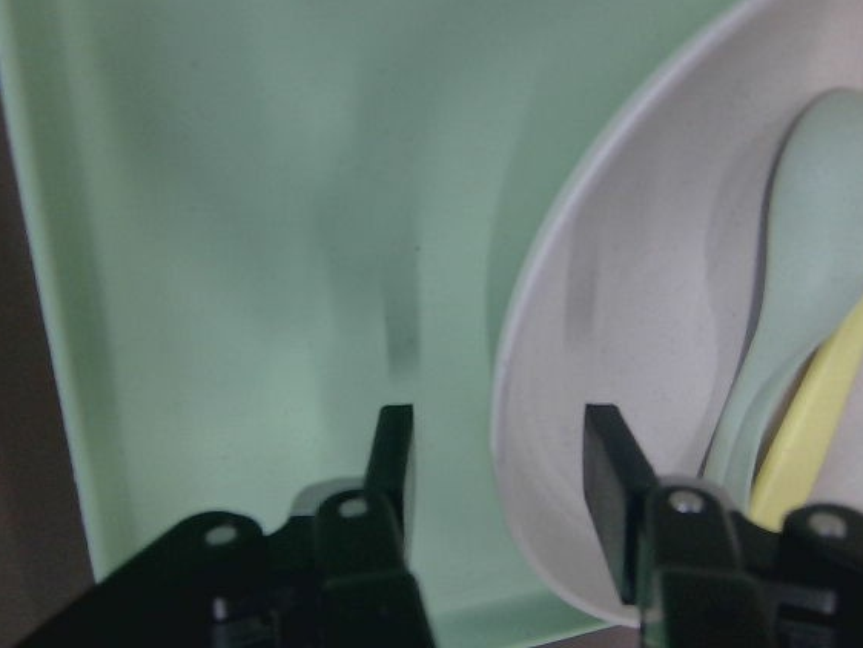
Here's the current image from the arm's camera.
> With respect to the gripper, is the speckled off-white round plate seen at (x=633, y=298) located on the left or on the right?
Right.
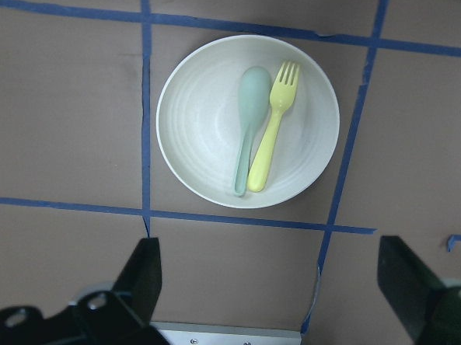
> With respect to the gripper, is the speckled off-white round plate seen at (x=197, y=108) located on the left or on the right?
Left.
